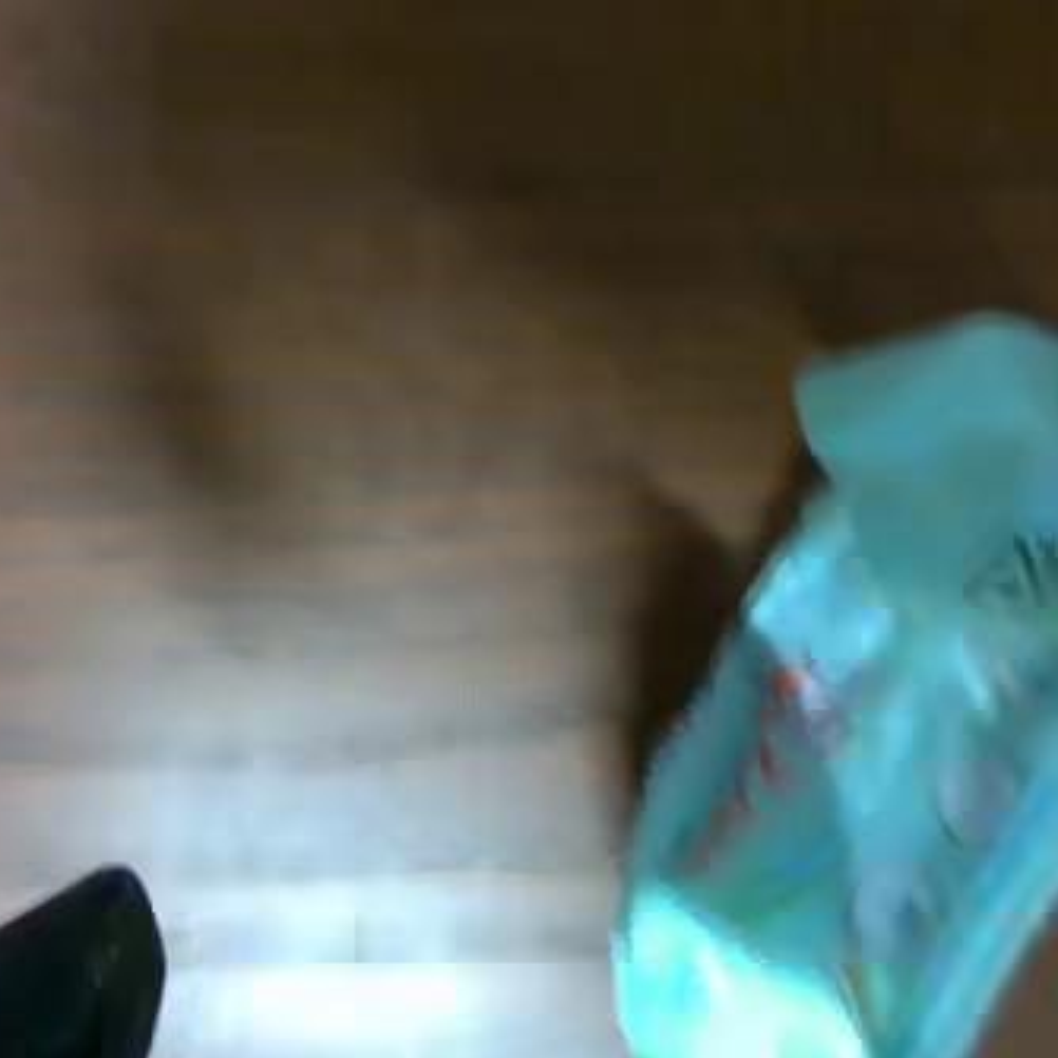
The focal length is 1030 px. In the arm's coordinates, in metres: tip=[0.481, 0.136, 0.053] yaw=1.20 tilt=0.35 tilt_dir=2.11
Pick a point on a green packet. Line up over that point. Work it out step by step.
Green packet: pixel (894, 761)
Spot straight below the gripper: (558, 726)
Error right in the picture ≈ 0.039 m
Error up in the picture ≈ 0.004 m
Picture right, in the arm's axes = (cos(yaw), sin(yaw)) = (cos(1.20), sin(1.20)) = (0.362, 0.932)
Picture up, in the arm's axes = (-sin(yaw), cos(yaw)) = (-0.932, 0.362)
Move = error right × picture right + error up × picture up = 0.039 × (0.362, 0.932) + 0.004 × (-0.932, 0.362) = (0.010, 0.038) m
Goal = tip + move = (0.481, 0.136) + (0.010, 0.038) = (0.491, 0.174) m
Length of the move = √(0.010² + 0.038²) = 0.039 m
Lined up before the move (within 0.02 m)? 0.039 ≥ 0.02, so no
